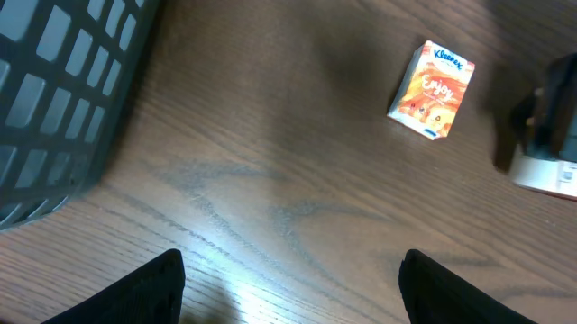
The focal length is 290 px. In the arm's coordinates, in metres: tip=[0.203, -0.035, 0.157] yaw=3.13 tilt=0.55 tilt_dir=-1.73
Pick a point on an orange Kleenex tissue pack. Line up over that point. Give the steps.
Orange Kleenex tissue pack: pixel (439, 71)
Spot straight below the gripper: (272, 217)
Offset right in the image ≈ 0.142 m
Offset up in the image ≈ 0.129 m
Image right, in the arm's axes = (cos(yaw), sin(yaw)) = (cos(3.13), sin(3.13)) = (-1.000, 0.012)
Image up, in the arm's axes = (-sin(yaw), cos(yaw)) = (-0.012, -1.000)
Move = offset right × image right + offset up × image up = 0.142 × (-1.000, 0.012) + 0.129 × (-0.012, -1.000) = (-0.144, -0.127) m
New position = tip + move = (0.203, -0.035) + (-0.144, -0.127) = (0.059, -0.162) m
Length of the move = √((-0.144)² + (-0.127)²) = 0.192 m
Lined up already (within 0.02 m)? 0.192 ≥ 0.02, so no
